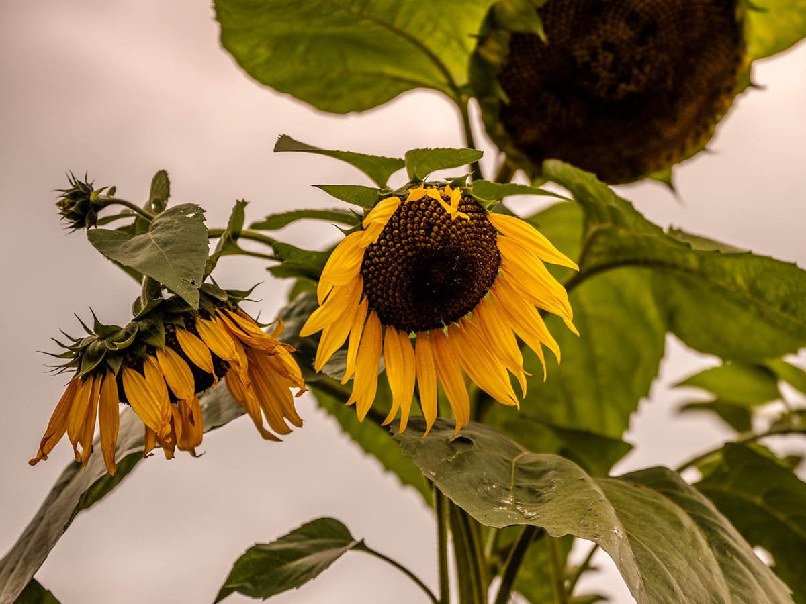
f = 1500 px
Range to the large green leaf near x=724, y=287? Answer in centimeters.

85.9cm

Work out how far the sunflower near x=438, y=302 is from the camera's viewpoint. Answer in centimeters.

71.1cm

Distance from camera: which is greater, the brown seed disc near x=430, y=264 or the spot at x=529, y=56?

the spot at x=529, y=56

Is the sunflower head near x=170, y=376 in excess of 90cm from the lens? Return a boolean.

false

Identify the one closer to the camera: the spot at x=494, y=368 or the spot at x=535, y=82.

the spot at x=494, y=368

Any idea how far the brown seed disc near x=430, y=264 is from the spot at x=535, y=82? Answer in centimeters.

21.9cm

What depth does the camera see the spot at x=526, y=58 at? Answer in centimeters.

87.3cm

